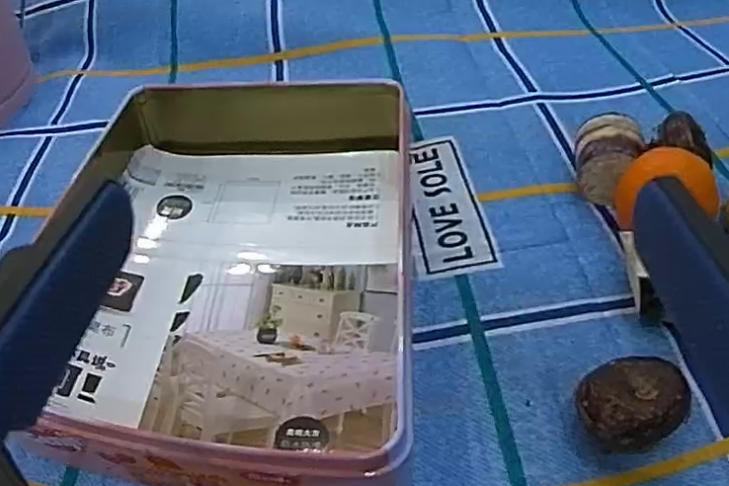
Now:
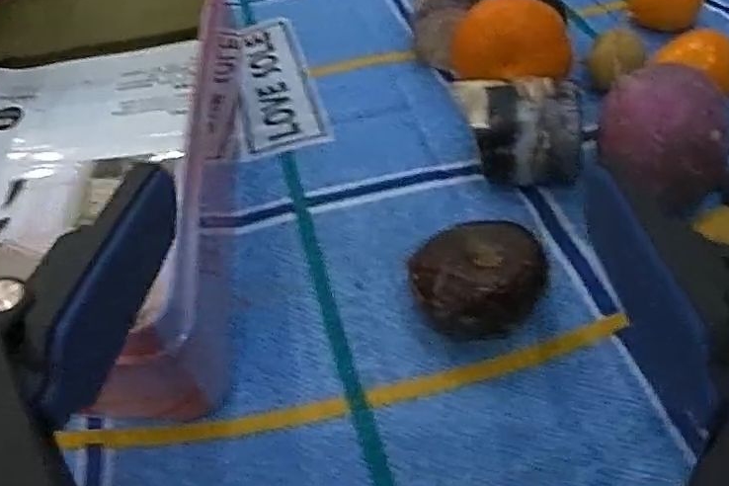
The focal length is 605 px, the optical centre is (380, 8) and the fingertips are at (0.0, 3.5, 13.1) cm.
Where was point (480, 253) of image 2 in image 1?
[640, 387]
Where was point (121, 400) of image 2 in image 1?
out of view
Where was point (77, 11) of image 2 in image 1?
[252, 108]
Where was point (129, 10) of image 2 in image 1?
[304, 114]
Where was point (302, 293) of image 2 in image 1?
[477, 407]
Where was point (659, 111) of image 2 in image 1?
out of view
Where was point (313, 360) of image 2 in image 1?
[486, 464]
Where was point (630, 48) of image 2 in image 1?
out of view
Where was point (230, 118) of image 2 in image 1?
[408, 235]
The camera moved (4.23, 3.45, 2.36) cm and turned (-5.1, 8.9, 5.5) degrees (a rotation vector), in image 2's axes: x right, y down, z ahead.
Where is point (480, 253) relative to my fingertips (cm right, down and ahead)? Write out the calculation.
Match in image 1: (640, 387)
Lens distortion: too large to triangulate
Depth by eye ≈ 15.4 cm
Right of the camera ≈ 2.8 cm
Down from the camera ≈ 6.7 cm
Offset = (right, down, depth) − fingertips = (2.8, 6.7, 15.4) − (0.0, 3.5, 13.1) = (2.8, 3.2, 2.3) cm
If I closed now, would that point be between the fingertips? no
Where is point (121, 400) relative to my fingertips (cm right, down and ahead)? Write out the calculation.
Match in image 1: out of view, so can't triangulate
Depth by eye ≈ 12.3 cm
Right of the camera ≈ -6.7 cm
Down from the camera ≈ 10.2 cm
Offset = (right, down, depth) − fingertips = (-6.7, 10.2, 12.3) − (0.0, 3.5, 13.1) = (-6.7, 6.7, -0.8) cm
If I closed now, would that point be between the fingertips? no
